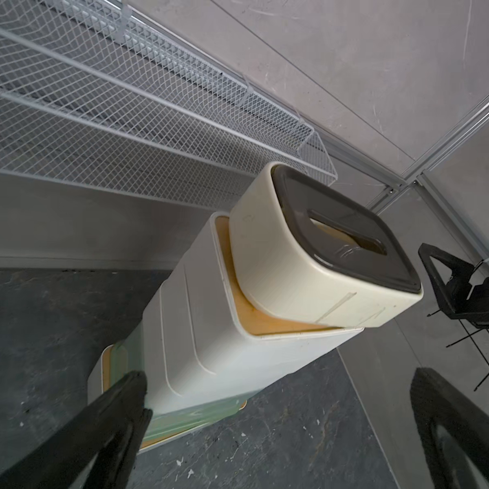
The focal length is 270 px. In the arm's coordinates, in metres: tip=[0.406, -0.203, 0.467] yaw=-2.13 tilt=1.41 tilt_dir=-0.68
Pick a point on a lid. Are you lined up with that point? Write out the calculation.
Lid: pixel (340, 218)
Going straight down, the gripper lands: below the picture
Offset right in the picture ~ 0.076 m
Offset up in the picture ~ 0.169 m
Picture right, in the arm's axes = (cos(yaw), sin(yaw)) = (cos(-2.13), sin(-2.13)) = (-0.531, -0.848)
Picture up, in the arm's axes = (-sin(yaw), cos(yaw)) = (0.848, -0.531)
Move = offset right * picture right + offset up * picture up = 0.076 * (-0.531, -0.848) + 0.169 * (0.848, -0.531) = (0.103, -0.154) m
Goal = tip + move = (0.406, -0.203) + (0.103, -0.154) = (0.509, -0.357) m
Length of the move = sqrt(0.103**2 + (-0.154)**2) = 0.185 m
Lined up (within 0.02 m)? 0.185 >= 0.02, so no
